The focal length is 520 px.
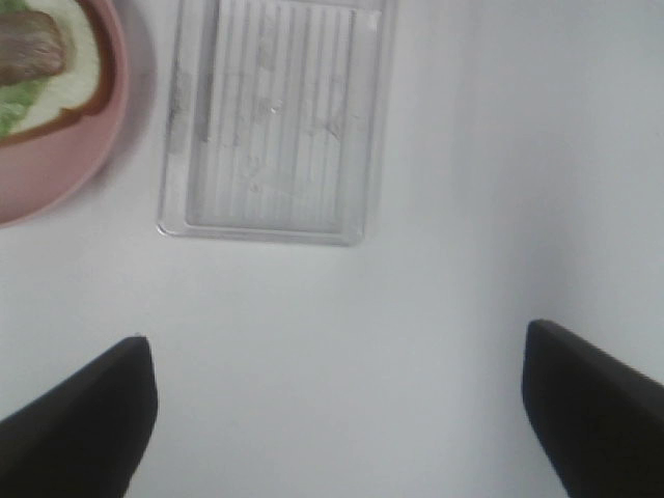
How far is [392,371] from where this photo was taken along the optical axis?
38.5 cm

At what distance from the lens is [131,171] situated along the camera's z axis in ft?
1.213

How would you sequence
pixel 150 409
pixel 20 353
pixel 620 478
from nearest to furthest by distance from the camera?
pixel 620 478 → pixel 150 409 → pixel 20 353

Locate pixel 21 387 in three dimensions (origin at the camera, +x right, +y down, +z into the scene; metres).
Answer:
(-0.217, 0.109, 0.365)

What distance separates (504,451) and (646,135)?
0.860 feet

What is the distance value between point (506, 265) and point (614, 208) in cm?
9.4

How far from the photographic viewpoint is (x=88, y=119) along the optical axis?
36.1 cm

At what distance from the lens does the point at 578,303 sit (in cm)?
39.5

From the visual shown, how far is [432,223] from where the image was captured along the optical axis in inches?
15.21

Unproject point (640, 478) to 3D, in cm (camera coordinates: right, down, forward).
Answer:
(4.7, 3.8, 8.0)

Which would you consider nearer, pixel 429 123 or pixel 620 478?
pixel 620 478

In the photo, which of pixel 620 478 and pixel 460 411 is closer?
pixel 620 478

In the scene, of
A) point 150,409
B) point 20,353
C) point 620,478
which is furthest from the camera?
point 20,353

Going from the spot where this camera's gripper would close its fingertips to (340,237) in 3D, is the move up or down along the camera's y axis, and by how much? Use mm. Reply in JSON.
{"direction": "up", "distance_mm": 27}

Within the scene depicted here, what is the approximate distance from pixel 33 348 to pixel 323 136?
0.828 feet

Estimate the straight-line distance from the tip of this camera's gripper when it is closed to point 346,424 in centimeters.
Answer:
28.5

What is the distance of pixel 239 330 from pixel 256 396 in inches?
1.97

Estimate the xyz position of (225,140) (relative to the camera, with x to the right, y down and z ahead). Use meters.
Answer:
(-0.077, -0.065, 0.375)

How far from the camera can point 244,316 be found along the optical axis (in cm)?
37.7

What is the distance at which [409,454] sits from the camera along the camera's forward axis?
1.270 feet

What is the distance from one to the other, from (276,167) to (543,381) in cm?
29.1

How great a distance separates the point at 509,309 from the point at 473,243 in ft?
0.187

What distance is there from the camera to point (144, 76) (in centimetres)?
37.0

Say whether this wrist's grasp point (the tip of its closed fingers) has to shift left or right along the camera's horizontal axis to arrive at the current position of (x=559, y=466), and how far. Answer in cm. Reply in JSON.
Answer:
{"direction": "right", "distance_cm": 4.6}

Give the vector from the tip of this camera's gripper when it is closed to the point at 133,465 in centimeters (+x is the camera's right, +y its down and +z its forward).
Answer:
(-4.1, 1.7, -1.3)

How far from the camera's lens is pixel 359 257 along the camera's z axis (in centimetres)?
38.2
